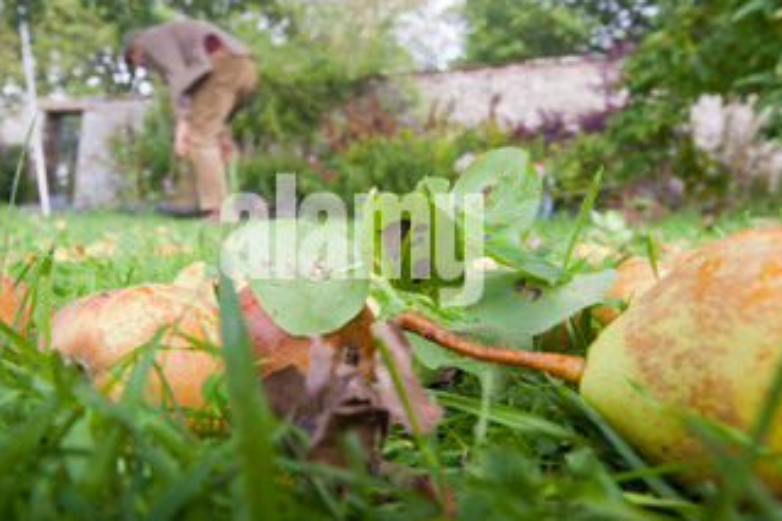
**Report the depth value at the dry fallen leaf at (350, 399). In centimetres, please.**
Approximately 23.9 cm

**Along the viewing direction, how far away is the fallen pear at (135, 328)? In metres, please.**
Approximately 0.287 m

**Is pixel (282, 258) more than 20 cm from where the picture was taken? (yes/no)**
Yes

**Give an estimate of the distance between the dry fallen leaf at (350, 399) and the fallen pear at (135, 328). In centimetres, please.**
Approximately 9.5 cm

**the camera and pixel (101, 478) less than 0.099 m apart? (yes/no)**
No

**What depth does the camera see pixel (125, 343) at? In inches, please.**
Approximately 11.2 in

